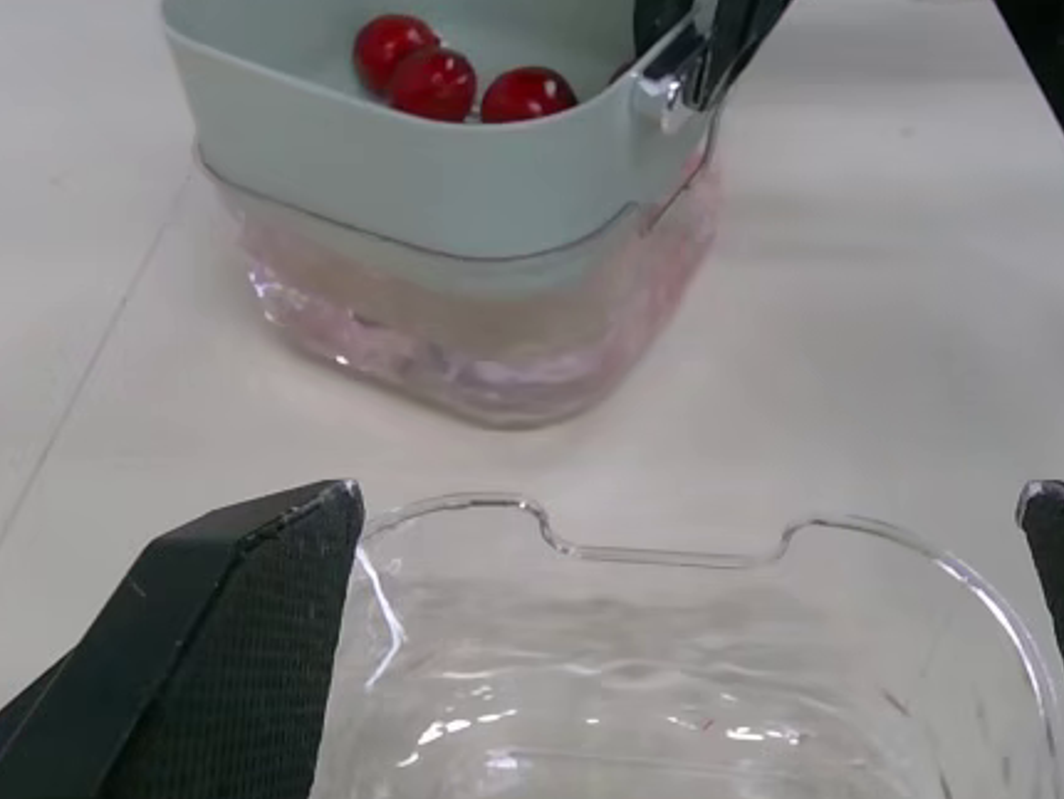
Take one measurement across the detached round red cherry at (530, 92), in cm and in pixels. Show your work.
True size ~ 2.8 cm
Opposite edges: (483, 99), (569, 87)
Size in pixels = sqrt((569 - 483)**2 + (99 - 87)**2) = 87 px
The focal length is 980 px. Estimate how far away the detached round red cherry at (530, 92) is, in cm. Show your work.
Depth = focal length * true size / size in pixels = 980 * 2.8 / 87 = 31.5 cm
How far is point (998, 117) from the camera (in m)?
0.447
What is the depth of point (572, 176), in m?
0.246
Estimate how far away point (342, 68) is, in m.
0.339
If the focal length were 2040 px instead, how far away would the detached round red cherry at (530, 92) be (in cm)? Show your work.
Depth = focal length * true size / size in pixels = 2040 * 2.8 / 87 = 65.7 cm
